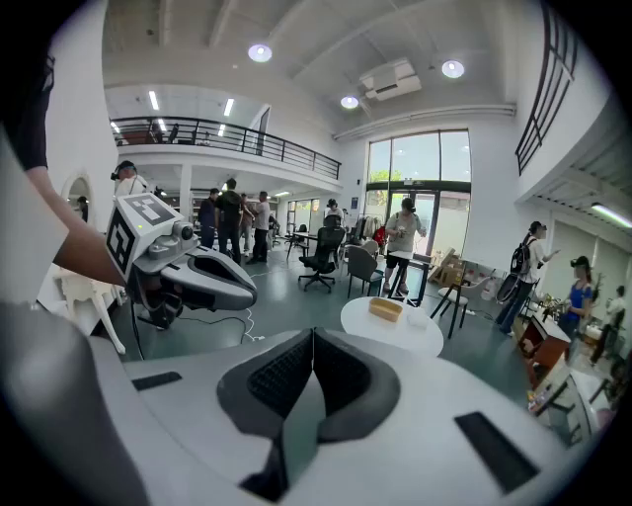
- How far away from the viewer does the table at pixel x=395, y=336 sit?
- I'd say 0.54 m.
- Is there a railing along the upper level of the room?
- Yes, a dark railing runs along the upper level.
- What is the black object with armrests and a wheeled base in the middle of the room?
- It is an office chair.
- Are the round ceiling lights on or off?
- They are on.
